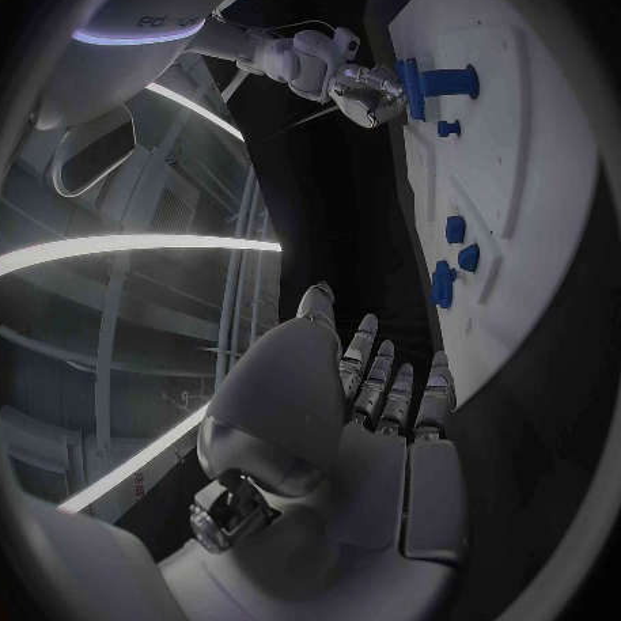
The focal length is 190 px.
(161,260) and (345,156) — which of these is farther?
(161,260)

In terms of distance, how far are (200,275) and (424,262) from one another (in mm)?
2607

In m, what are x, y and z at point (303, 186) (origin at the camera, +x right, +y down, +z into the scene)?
(-0.054, -0.821, 1.391)

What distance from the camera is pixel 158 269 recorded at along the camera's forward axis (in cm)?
175.4

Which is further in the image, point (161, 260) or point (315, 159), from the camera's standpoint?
point (161, 260)

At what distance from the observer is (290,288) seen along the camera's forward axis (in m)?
1.866

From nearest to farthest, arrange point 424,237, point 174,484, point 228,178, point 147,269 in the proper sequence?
point 424,237 → point 174,484 → point 147,269 → point 228,178

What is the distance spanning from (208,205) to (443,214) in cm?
295.6

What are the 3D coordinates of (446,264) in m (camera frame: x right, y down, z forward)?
(0.196, -0.053, 0.220)

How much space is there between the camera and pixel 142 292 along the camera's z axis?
158.8 centimetres

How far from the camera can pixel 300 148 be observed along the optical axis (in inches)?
46.93

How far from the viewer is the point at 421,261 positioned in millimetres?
413

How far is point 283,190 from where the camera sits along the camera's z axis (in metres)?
1.477

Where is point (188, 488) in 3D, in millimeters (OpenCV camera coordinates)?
(-632, 745, 653)

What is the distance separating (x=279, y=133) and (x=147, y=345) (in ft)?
7.419

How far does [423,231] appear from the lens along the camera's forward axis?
1.110 ft

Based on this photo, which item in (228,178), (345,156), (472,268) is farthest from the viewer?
(228,178)

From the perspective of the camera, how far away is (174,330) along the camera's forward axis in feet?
5.750

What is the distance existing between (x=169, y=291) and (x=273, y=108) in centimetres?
200.0

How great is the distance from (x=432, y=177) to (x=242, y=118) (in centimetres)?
164.8

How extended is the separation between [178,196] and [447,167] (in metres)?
2.797

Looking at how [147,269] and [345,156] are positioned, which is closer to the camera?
[345,156]

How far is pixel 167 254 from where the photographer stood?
1849mm
